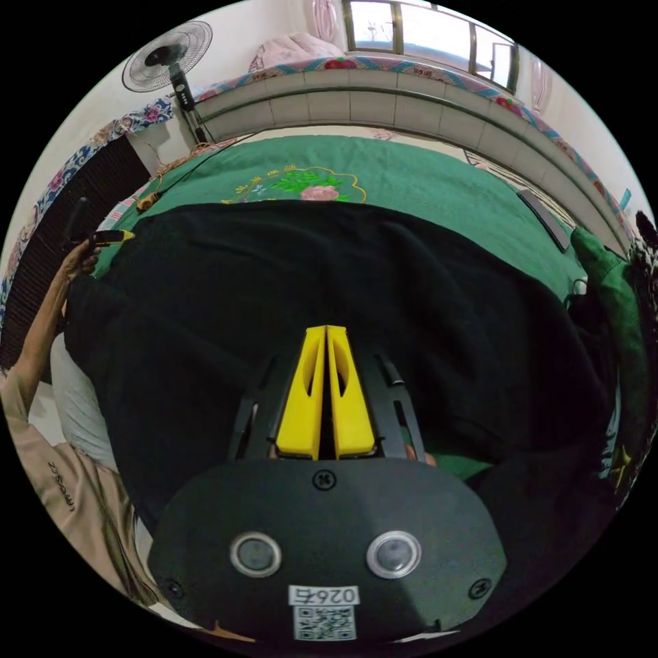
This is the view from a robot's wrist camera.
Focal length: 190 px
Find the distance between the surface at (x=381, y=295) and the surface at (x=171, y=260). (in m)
Just about 0.349 m.
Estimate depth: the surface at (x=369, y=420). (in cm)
I'd estimate 6.6 cm.
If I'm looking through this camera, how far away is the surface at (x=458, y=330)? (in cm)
Looks like 17.2 cm.
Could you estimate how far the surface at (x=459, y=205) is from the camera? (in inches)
9.9 in.
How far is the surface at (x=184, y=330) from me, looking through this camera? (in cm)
Somewhere near 20.3 cm.
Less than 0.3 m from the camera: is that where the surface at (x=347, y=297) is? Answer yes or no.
yes
